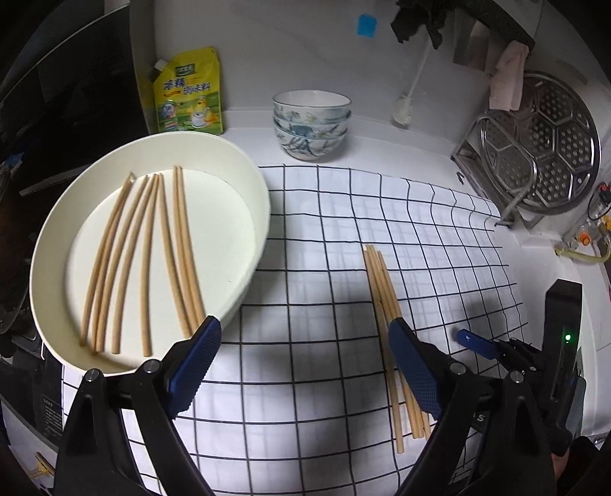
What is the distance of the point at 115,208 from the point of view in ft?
0.73

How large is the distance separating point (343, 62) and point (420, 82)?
160 mm

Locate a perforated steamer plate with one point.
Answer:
(550, 141)

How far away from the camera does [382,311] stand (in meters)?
0.24

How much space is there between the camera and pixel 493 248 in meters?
0.33

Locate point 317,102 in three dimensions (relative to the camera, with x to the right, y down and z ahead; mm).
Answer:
(20, -254, 328)

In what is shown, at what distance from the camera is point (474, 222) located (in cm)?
34.7

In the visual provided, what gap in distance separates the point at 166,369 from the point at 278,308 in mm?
163

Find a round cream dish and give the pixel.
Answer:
[252,244]

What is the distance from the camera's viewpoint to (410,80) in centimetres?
32.5

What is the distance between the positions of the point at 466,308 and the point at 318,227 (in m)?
0.23

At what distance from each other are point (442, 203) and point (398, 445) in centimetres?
35.1

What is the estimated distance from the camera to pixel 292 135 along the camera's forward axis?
0.30 m

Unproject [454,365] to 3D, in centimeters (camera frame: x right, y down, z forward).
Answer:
(5.6, 4.1, 6.8)

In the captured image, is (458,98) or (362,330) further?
(458,98)

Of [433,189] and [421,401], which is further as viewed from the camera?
[433,189]

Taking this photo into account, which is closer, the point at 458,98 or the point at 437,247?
the point at 437,247

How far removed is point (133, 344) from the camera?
16.0 centimetres

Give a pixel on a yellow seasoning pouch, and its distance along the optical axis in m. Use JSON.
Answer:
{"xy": [189, 94], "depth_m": 0.300}

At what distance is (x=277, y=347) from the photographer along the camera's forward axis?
0.21 meters
